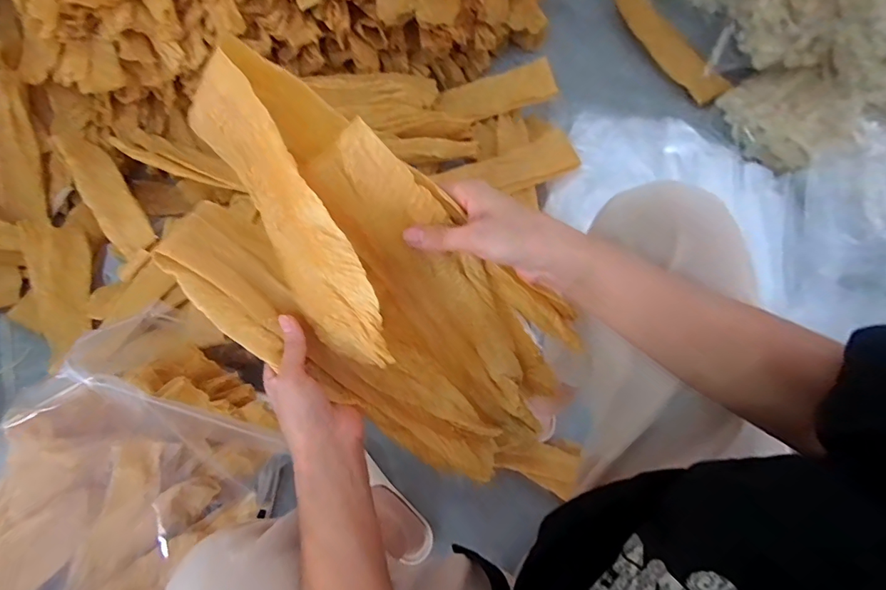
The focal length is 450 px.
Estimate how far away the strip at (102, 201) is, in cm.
84.8
